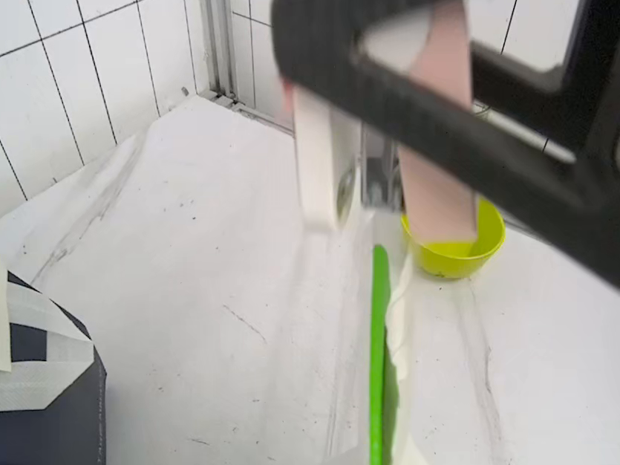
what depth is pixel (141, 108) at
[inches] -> 27.8 inches
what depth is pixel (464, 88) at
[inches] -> 3.5 inches
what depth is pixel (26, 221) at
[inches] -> 21.8 inches
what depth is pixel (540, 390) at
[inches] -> 17.0 inches
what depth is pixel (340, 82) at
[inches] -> 3.6 inches
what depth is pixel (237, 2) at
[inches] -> 28.8 inches
